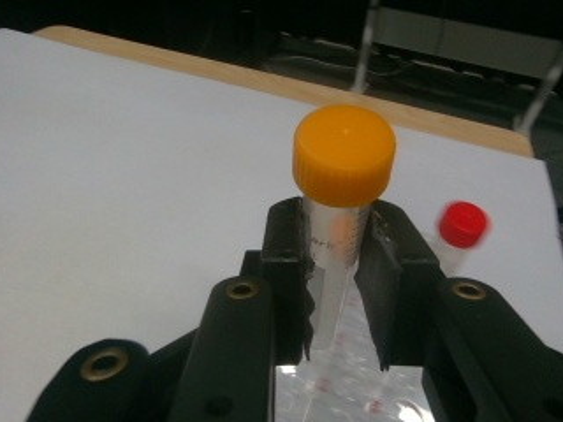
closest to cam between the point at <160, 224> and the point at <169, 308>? The point at <169, 308>.
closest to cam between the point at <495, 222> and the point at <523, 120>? The point at <495, 222>.
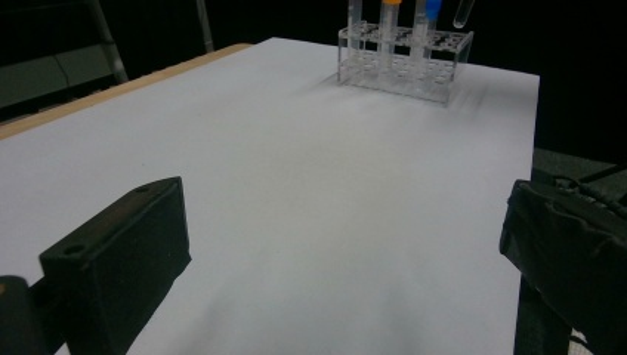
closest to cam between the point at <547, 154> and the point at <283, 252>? The point at <283, 252>.
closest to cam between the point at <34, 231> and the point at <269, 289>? The point at <269, 289>.
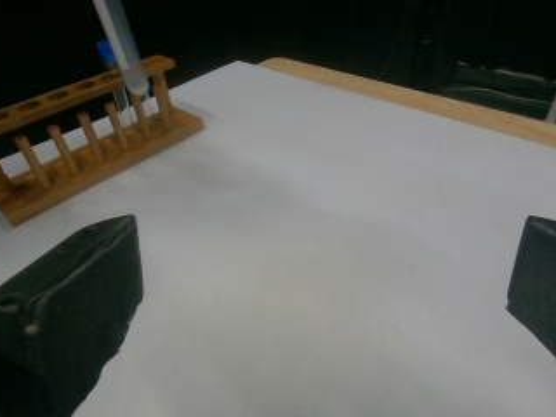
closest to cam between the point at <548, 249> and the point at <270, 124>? The point at <548, 249>.
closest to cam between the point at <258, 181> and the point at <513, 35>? The point at <258, 181>.
